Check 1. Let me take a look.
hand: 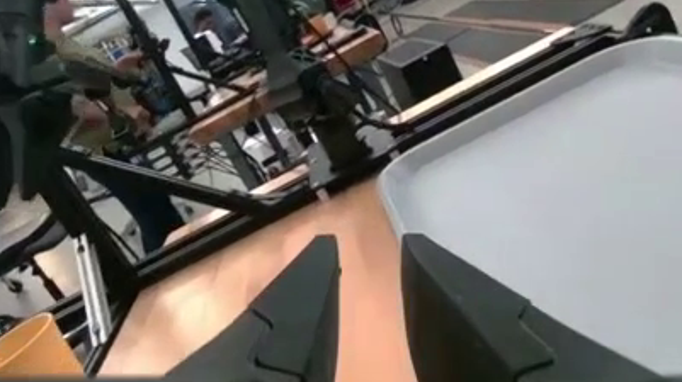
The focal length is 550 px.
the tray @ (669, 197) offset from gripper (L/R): right 23.1 cm
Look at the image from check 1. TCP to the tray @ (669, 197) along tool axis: 26.0 cm
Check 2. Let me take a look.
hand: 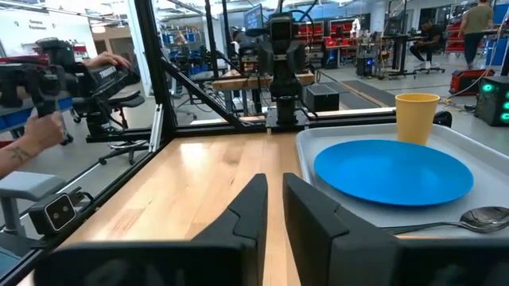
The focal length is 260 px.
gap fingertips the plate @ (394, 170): 44.7 cm
